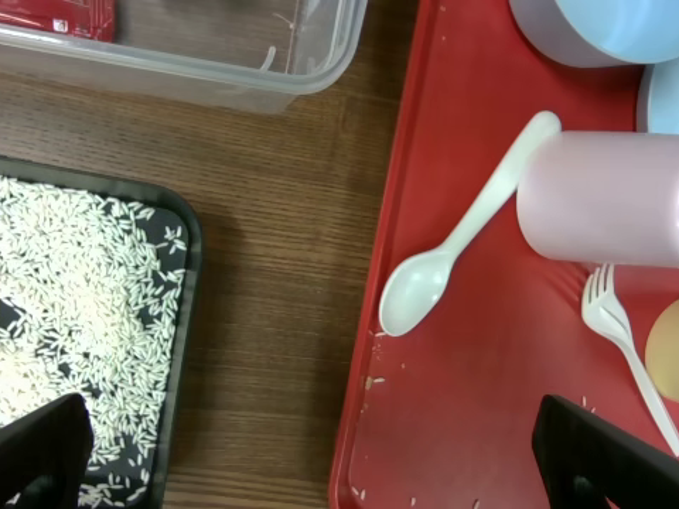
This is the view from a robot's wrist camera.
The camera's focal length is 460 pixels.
Depth to pixel [183, 450], please.
=> 25.2 cm
Could you work out the distance between pixel [89, 480] and pixel [201, 88]?
=> 20.9 cm
what is the distance from camera to pixel [341, 372] minus the distance to pixel [201, 88]
=> 6.7 cm
